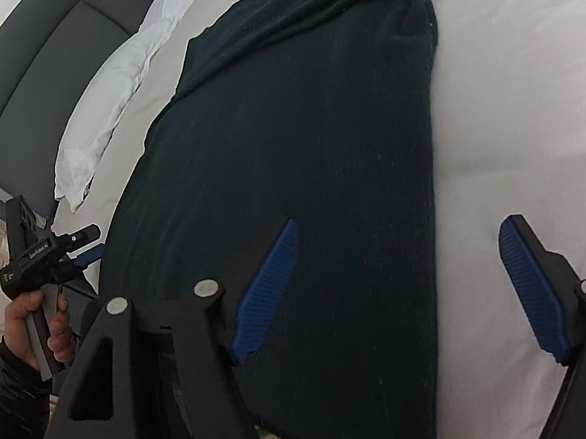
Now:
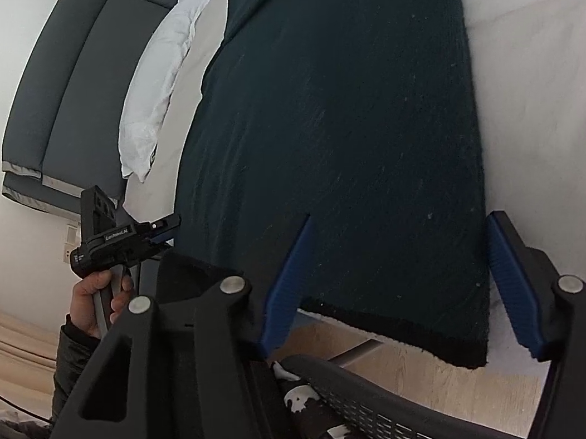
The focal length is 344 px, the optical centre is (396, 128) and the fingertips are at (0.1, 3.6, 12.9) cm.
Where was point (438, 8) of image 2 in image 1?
[407, 155]
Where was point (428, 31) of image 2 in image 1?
[394, 176]
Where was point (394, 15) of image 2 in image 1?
[358, 144]
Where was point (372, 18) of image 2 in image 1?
[335, 139]
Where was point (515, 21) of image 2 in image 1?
[486, 188]
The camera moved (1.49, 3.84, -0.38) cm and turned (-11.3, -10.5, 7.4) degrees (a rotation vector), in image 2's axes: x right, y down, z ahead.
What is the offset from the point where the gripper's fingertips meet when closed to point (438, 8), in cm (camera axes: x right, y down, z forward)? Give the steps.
In image 1: (407, 155)
Lens distortion: too large to triangulate
Estimated depth ~ 18.4 cm
Right of the camera ~ 2.4 cm
Down from the camera ~ -6.8 cm
Offset = (right, down, depth) - fingertips = (2.4, -6.8, 18.4) - (0.1, 3.6, 12.9) = (2.3, -10.4, 5.5) cm
Would the fingertips close on that exact spot? no
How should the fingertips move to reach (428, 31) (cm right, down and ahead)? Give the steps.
In image 1: (394, 176)
Lens distortion: small
Corrected for the turn = (394, 176) rotated by (11.3, 10.5, -7.4) degrees = (459, 104)
Shift in y = 104 - 31 = 73 px
Pixels from centre = 104 - 128 = -24 px
Depth = (focal length * move down - pixels from centre * move ahead) / shift = (344 * 3.84 - (-24) * (-0.38)) / 73 = (1320.96 - 9.12) / 73 = 1311.84 / 73 = 18.0 cm
Right of the camera ~ 1.7 cm
Down from the camera ~ -5.2 cm
Offset = (right, down, depth) - fingertips = (1.7, -5.2, 18.0) - (0.1, 3.6, 12.9) = (1.6, -8.8, 5.1) cm
Would the fingertips close on that exact spot? no
